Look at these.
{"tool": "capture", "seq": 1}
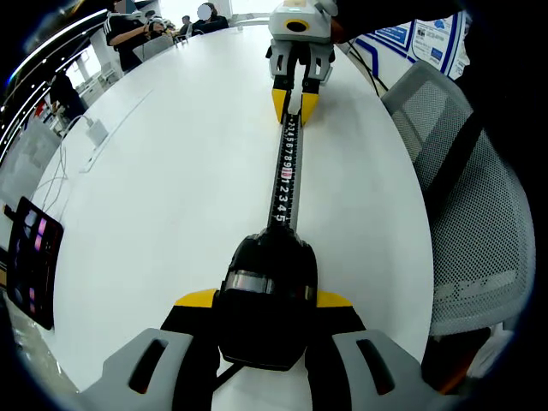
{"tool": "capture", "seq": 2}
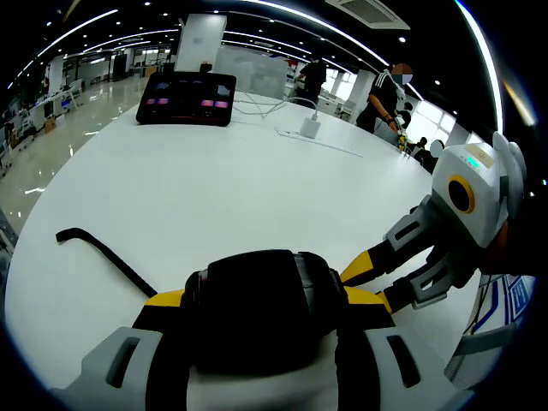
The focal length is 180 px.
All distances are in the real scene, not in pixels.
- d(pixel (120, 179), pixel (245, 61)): 100.2 cm
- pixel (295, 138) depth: 43.6 cm
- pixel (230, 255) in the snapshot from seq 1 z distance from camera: 16.3 cm
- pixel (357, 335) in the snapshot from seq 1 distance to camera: 5.5 cm
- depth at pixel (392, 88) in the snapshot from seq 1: 25.2 cm
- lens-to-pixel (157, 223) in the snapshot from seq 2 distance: 16.3 cm
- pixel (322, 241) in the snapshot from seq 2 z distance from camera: 20.9 cm
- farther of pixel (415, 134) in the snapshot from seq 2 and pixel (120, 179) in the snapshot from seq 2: Pixel (415, 134) in the snapshot from seq 2
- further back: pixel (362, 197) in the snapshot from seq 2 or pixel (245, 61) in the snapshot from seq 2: Pixel (245, 61) in the snapshot from seq 2
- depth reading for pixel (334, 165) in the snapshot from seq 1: 20.6 cm
